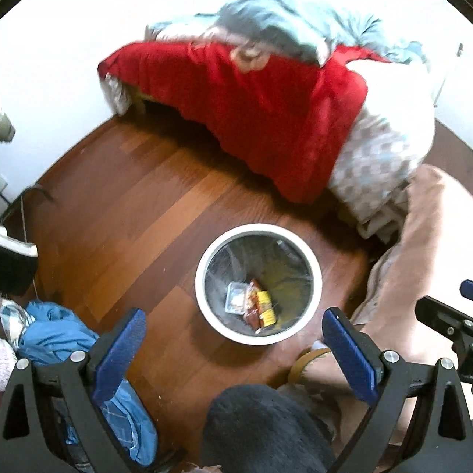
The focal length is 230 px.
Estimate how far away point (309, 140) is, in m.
0.549
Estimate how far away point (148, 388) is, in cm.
56.1
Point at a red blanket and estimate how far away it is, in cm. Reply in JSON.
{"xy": [285, 118], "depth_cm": 56.1}
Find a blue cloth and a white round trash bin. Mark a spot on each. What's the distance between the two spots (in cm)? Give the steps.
Blue cloth: pixel (56, 332), depth ≈ 42.7 cm
White round trash bin: pixel (269, 254), depth ≈ 54.4 cm
Difference in the image plane ≈ 59.1 cm
Depth difference = 54.4 - 42.7 = 11.7 cm
Distance = sqrt(difference in the image plane^2 + depth difference^2) = sqrt(59.1^2 + 11.7^2) = 60.2 cm
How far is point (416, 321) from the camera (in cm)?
23.7
